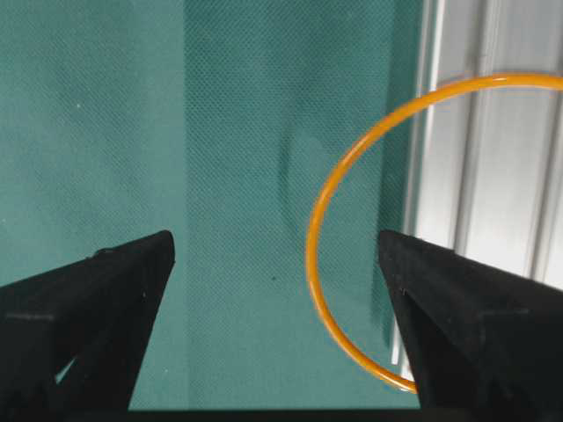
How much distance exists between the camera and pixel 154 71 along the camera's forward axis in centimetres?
23.2

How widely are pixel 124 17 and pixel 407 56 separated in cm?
11.3

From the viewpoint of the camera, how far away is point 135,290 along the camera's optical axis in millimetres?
123

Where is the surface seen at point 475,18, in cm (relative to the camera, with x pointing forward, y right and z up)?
(19.1, 6.6, 6.8)

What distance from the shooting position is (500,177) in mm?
206

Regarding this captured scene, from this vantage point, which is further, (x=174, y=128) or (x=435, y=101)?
(x=174, y=128)

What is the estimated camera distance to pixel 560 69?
194 millimetres

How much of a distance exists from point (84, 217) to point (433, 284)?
183 millimetres

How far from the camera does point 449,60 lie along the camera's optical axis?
0.195m

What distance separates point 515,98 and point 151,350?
193 mm

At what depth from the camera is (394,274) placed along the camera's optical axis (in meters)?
0.142

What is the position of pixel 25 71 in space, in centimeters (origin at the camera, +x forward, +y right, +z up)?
(23.5, -10.4, 6.1)

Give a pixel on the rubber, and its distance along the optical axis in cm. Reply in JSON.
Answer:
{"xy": [331, 183], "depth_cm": 21.2}

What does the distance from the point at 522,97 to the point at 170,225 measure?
150 mm

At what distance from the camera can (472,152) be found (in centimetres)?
20.4

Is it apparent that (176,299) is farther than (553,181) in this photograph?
Yes

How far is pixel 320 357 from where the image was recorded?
10.72 inches

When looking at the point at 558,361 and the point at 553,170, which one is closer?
the point at 558,361
